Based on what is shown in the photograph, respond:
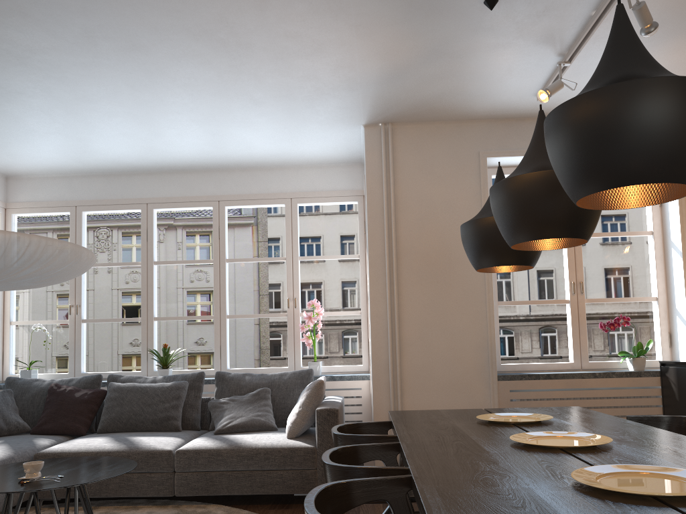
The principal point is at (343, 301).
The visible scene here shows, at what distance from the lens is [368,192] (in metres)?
4.61

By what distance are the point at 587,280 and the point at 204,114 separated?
49557mm

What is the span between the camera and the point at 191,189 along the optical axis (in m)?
5.65

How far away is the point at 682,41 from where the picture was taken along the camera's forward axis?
347cm

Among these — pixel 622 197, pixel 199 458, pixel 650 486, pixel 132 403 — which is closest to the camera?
pixel 650 486

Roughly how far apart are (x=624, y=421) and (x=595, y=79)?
1742mm

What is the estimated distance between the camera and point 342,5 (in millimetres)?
3014

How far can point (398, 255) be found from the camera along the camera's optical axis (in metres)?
4.56

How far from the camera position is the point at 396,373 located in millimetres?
4496

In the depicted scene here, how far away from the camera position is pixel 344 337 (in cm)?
5926

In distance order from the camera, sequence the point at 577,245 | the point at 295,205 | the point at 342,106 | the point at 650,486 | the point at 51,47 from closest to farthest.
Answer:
the point at 650,486 < the point at 577,245 < the point at 51,47 < the point at 342,106 < the point at 295,205

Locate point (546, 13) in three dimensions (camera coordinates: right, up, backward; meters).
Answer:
(1.08, 1.53, -3.14)

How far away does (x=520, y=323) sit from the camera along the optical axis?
50326 mm

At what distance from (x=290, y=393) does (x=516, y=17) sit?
3083mm

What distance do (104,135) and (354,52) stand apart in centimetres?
232

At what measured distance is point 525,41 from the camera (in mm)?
3433

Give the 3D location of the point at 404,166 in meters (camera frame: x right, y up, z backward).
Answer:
(0.48, 1.06, -4.62)

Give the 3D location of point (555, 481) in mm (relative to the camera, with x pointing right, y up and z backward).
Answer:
(563, -478, -1572)

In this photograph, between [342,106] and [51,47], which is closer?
[51,47]

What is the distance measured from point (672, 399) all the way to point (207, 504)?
3359mm

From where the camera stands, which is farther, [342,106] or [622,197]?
[342,106]

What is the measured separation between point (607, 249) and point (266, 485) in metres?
50.5

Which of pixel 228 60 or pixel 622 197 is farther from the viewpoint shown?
pixel 228 60
